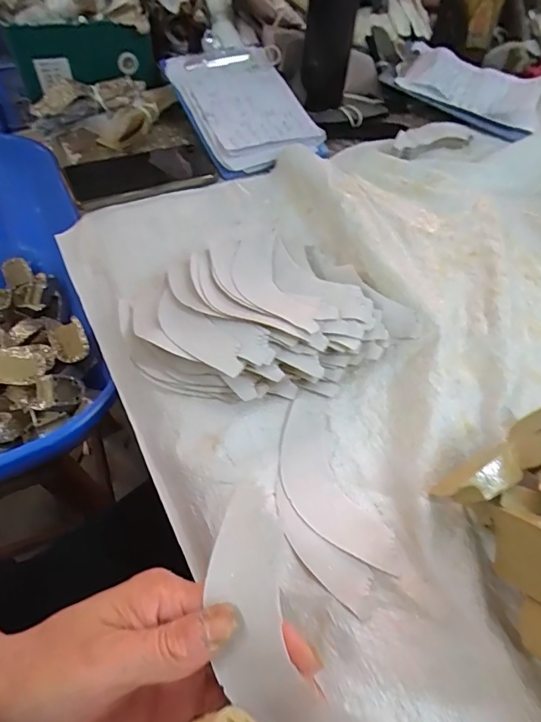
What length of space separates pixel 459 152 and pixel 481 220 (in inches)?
7.00

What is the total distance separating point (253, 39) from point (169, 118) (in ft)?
0.624

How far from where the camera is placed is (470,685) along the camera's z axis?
9.08 inches

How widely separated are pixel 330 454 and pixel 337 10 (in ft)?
1.921

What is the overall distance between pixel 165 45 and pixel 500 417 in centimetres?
65.8

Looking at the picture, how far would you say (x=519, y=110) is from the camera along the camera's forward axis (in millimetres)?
638

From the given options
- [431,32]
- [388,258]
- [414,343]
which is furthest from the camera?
[431,32]

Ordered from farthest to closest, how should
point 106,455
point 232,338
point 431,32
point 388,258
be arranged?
point 106,455
point 431,32
point 388,258
point 232,338

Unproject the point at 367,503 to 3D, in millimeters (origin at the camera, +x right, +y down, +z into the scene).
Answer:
(66, 97, 297)

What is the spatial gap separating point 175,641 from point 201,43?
72.2 cm

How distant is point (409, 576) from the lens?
26.4cm

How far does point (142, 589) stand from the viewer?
190 mm

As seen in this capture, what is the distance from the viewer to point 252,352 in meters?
0.320

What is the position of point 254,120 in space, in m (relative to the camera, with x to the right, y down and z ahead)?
(-0.022, -0.320, 0.582)

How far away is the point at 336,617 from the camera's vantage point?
0.824 ft

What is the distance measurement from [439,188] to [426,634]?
0.441 meters

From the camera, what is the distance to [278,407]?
1.097ft

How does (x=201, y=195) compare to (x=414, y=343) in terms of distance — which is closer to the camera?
(x=414, y=343)

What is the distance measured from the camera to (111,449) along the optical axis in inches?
41.53

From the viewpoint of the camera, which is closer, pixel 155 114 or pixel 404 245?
pixel 404 245

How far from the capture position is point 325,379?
34.8 centimetres

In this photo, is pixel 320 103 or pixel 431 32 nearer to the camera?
pixel 320 103

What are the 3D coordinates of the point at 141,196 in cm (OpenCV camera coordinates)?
(-14.4, -18.3, 48.9)
